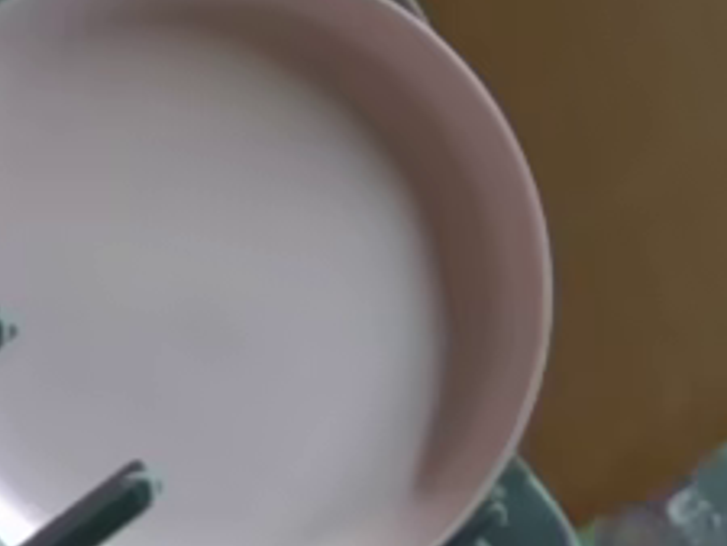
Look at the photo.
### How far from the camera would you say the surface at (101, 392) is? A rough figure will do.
31 centimeters

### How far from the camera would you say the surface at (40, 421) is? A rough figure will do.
30 centimeters

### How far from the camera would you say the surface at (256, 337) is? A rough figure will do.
31 centimeters

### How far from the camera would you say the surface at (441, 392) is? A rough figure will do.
31 centimeters

